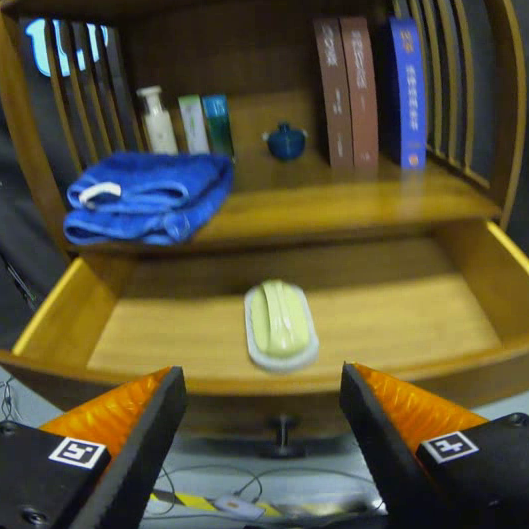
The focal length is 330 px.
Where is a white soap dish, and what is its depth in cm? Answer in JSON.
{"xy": [278, 362], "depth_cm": 31.4}
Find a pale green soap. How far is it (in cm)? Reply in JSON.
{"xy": [282, 318], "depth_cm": 34.6}
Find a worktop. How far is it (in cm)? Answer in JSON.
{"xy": [336, 203], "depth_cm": 37.3}
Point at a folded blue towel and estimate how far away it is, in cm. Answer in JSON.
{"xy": [147, 198], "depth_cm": 34.6}
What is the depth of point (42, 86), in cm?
78.9
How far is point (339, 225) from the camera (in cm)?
32.8
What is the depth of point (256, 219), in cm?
36.2
